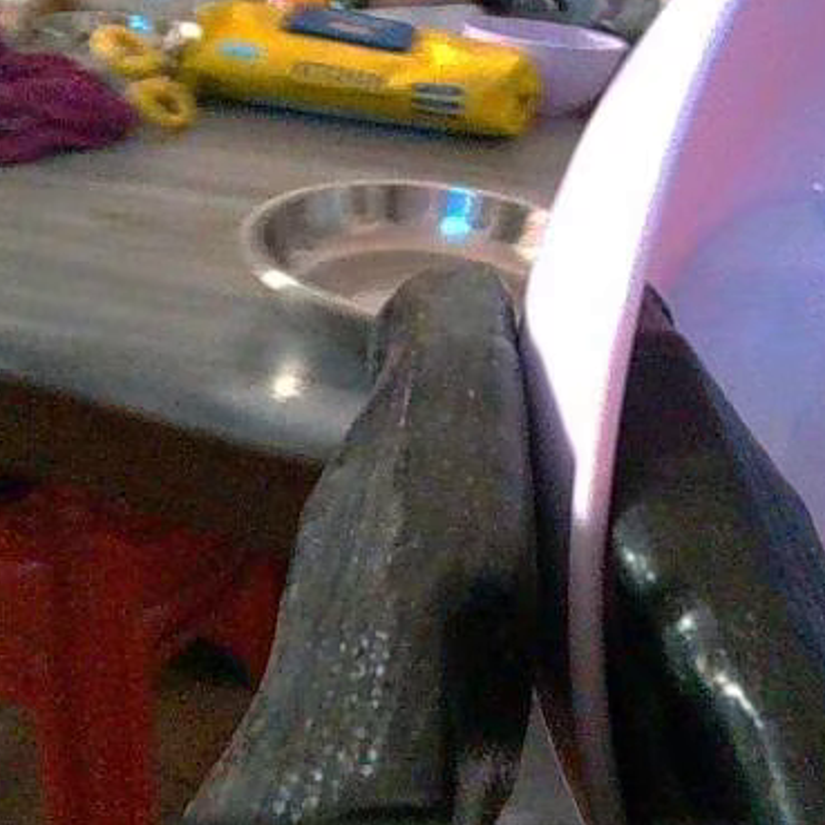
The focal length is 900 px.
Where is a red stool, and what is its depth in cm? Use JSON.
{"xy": [36, 598], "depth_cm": 57.2}
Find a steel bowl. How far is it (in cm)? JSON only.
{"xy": [336, 247], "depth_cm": 38.4}
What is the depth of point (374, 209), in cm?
40.9
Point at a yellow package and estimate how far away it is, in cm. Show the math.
Location: (405, 74)
Edge pixels: (197, 42), (540, 91)
Span in pixels = sqrt((540 - 197)^2 + (91 - 42)^2) = 346 px
Real span ≈ 23.5 cm
Depth = focal length * real span / span in pixels = 900 * 23.5 / 346 = 61.1 cm
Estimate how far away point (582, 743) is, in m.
0.061
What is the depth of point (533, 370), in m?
0.075
